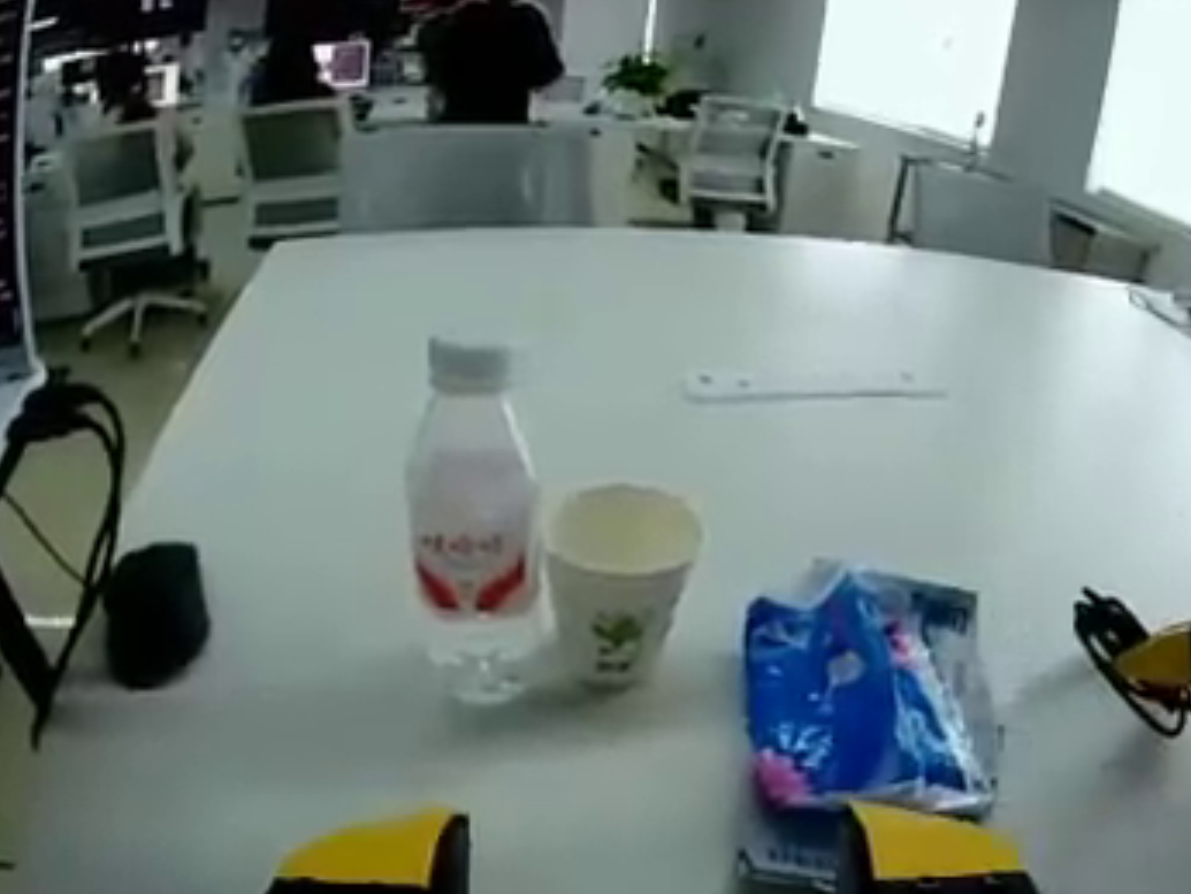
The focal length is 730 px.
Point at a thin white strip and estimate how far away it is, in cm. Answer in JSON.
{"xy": [819, 388], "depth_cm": 67.7}
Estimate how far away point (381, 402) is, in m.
0.566
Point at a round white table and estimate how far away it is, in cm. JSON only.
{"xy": [909, 336], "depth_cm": 84.6}
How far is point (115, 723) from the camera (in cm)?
27.7
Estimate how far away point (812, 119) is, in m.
4.150
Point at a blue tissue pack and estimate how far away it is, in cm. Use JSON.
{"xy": [857, 698], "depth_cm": 31.2}
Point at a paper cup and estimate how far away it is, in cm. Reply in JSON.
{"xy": [623, 578], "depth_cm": 30.1}
